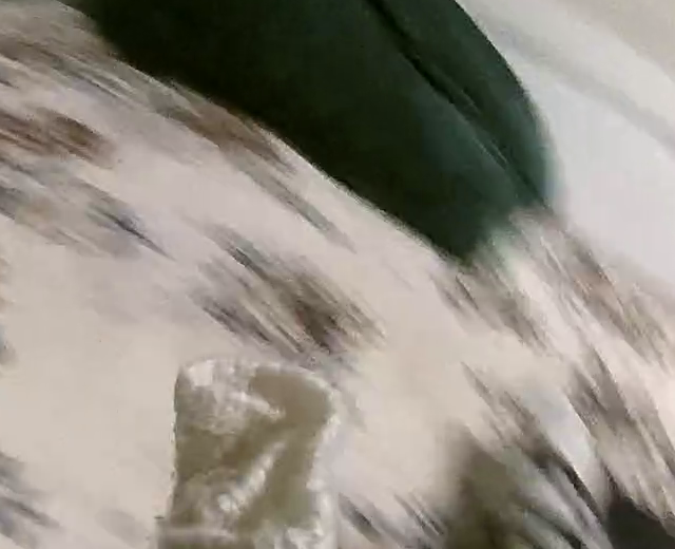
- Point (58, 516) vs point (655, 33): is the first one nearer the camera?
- Yes.
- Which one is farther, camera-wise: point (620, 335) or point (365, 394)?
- Point (620, 335).
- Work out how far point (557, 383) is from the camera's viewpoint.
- 84.0 cm.
